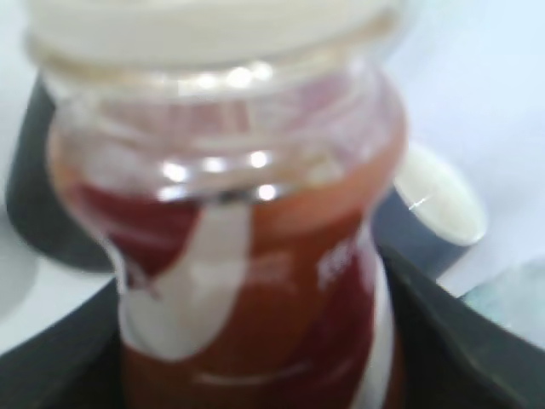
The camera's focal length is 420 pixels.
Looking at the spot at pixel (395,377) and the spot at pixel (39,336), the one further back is the spot at pixel (395,377).
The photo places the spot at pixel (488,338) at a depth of 2.9 in.
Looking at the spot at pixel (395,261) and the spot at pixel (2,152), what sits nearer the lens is the spot at pixel (395,261).
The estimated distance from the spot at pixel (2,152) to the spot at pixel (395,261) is 8.8 in.
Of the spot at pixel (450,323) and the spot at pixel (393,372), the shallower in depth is the spot at pixel (450,323).
